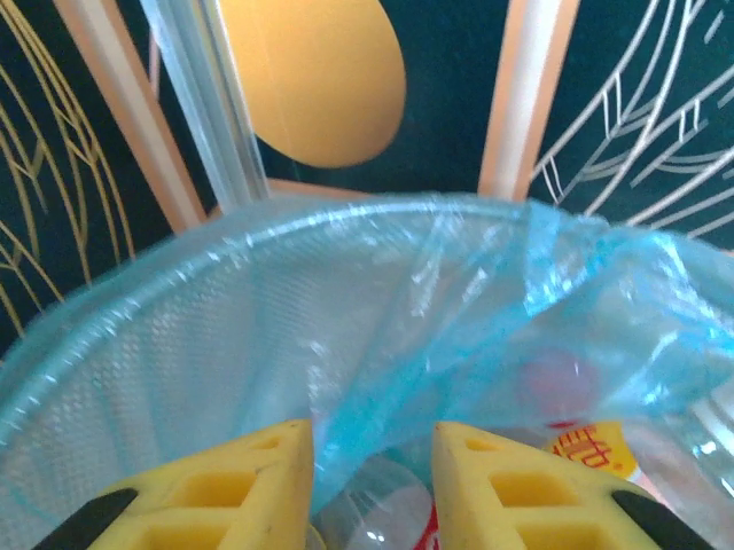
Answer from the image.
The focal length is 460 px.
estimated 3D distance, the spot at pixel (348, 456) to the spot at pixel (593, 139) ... 11.4 inches
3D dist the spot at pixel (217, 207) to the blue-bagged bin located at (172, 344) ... 12.6 inches
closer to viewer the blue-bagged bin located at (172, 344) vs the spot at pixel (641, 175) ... the blue-bagged bin located at (172, 344)
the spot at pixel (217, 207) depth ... 18.2 inches
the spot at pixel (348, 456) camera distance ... 8.6 inches
